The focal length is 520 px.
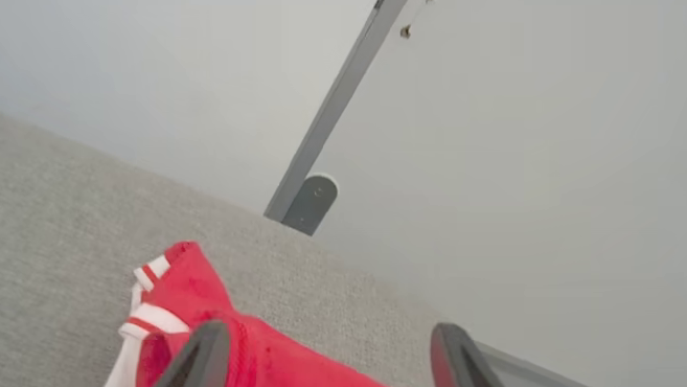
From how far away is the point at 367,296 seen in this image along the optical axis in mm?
360

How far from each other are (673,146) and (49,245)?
597mm

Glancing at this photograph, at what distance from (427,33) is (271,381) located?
14.74 inches

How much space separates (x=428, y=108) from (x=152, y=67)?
0.267 metres

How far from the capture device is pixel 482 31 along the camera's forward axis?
49.7cm

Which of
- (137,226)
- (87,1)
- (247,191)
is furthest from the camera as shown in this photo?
(247,191)

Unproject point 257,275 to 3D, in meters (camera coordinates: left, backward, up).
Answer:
(0.053, -0.318, -0.051)

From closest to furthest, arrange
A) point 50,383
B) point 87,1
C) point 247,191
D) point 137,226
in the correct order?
1. point 50,383
2. point 137,226
3. point 87,1
4. point 247,191

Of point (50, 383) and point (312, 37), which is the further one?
point (312, 37)

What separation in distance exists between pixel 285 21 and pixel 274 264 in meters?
0.210

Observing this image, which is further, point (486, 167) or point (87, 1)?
point (486, 167)

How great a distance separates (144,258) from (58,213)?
2.03 inches

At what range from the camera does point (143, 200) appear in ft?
1.038

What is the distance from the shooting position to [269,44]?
0.447m

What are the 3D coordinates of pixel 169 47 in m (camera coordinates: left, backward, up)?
(0.147, -0.448, 0.123)

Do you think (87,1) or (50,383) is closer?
(50,383)

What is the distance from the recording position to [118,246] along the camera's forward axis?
27.9 cm

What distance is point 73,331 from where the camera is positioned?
230 millimetres

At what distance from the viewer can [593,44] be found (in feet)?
1.669

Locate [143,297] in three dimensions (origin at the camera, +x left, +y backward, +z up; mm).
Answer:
(94, -238, -49)

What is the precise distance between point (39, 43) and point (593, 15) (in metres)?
0.487

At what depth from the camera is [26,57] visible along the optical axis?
1.478 ft

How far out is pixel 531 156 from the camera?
1.912 ft
